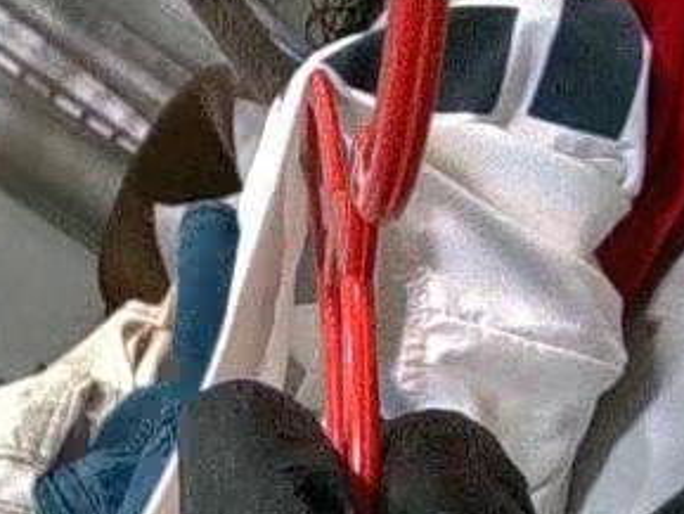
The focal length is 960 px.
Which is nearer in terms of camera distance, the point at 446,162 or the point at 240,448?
the point at 240,448

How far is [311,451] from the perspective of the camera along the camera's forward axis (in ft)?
0.247

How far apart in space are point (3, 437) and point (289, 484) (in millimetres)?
599

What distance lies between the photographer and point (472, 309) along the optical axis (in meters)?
0.247

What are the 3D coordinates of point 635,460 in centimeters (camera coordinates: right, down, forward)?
(7.2, 5.1, 23.7)

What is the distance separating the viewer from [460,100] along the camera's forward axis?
0.280 metres

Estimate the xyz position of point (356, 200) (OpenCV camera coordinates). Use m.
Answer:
(0.001, -0.006, 0.100)

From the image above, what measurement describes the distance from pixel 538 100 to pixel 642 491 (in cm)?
10.9

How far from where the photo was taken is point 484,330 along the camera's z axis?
0.245m

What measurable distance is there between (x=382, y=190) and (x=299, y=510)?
0.038 metres

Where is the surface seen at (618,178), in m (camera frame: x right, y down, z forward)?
(0.074, -0.020, 0.266)

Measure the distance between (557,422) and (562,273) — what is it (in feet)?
0.126

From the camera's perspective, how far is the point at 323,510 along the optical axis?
67mm

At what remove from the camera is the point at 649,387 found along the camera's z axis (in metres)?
0.248

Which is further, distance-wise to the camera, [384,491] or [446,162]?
[446,162]

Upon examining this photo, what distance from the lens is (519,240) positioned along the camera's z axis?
0.252 metres

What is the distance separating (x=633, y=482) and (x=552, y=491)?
22mm

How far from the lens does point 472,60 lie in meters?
0.281

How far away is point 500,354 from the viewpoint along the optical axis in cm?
24.4

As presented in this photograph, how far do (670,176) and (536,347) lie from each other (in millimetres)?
66
